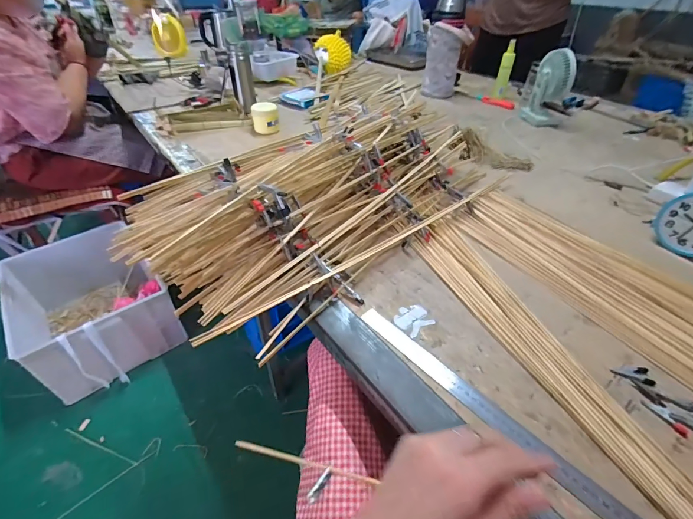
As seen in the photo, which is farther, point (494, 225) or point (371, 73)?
point (371, 73)

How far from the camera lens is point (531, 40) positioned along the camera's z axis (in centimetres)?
137.4

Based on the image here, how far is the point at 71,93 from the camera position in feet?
3.700

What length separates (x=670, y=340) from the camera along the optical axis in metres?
0.492

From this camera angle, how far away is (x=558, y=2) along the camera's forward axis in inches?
50.78

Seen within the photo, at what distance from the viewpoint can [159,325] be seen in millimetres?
1158

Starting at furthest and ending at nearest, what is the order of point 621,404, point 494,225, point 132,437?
point 132,437 > point 494,225 > point 621,404

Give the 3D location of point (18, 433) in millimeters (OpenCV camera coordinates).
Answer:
(-977, 517, 1004)

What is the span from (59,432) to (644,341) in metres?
1.429

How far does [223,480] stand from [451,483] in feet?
3.031

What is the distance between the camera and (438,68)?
1.291 meters

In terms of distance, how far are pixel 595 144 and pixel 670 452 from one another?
914mm

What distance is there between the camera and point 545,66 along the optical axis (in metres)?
1.092

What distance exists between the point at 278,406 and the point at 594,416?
859 mm

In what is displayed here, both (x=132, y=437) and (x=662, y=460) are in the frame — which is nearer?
(x=662, y=460)

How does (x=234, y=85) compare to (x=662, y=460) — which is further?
(x=234, y=85)

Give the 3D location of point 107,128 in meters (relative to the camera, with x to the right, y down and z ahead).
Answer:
(-0.938, -0.515, 1.322)

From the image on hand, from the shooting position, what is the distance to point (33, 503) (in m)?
0.869

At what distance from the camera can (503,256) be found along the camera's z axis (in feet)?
2.079

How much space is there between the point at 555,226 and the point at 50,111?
146.2cm

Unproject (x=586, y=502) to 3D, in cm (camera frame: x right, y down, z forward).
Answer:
(24.6, 24.9, 34.6)

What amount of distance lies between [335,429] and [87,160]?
1325 millimetres

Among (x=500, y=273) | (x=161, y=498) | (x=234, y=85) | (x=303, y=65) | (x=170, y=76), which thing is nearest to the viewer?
(x=500, y=273)
